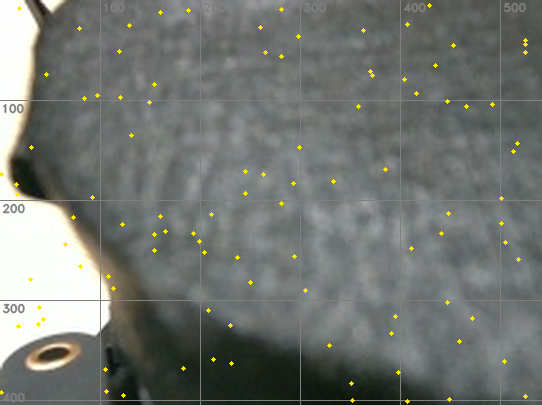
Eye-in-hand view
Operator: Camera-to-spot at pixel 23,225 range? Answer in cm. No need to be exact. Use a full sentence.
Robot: From the viewpoint of this photo, the spot at pixel 23,225 is 27 cm away.
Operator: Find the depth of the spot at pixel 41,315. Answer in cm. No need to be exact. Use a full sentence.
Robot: The distance between the lens and the spot at pixel 41,315 is 23 cm.
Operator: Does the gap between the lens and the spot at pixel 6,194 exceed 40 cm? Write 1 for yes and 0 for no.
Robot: 0
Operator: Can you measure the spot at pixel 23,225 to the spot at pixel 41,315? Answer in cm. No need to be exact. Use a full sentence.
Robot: The direct distance between the spot at pixel 23,225 and the spot at pixel 41,315 works out to 6 cm.
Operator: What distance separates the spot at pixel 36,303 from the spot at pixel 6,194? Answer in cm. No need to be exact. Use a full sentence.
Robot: The vector from the spot at pixel 36,303 to the spot at pixel 6,194 has a length of 8 cm.
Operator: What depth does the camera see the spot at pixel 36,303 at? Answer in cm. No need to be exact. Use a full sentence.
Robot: From the lens, the spot at pixel 36,303 is about 24 cm away.
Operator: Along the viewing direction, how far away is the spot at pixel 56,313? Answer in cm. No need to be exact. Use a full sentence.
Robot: The picture puts the spot at pixel 56,313 at a depth of 23 cm.
